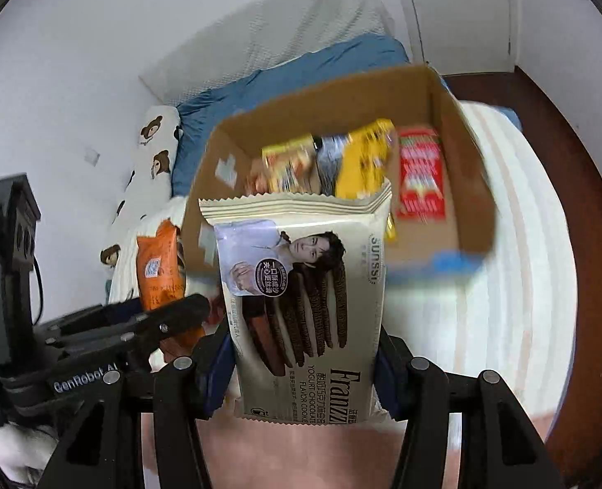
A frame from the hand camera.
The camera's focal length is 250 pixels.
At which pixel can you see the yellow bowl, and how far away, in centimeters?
I don't see any yellow bowl in this image.

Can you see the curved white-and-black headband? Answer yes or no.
No.

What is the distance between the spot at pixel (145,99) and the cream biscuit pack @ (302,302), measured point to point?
Approximately 182.2 cm.

